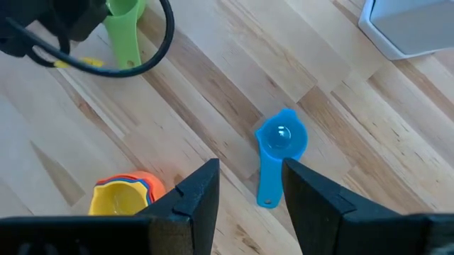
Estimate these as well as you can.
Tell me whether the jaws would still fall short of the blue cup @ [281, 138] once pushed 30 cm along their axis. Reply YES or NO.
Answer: NO.
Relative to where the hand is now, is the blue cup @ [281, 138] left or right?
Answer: right
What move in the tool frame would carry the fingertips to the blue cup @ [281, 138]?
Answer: 5.6 cm right, then 6.6 cm down, then 19.0 cm forward.
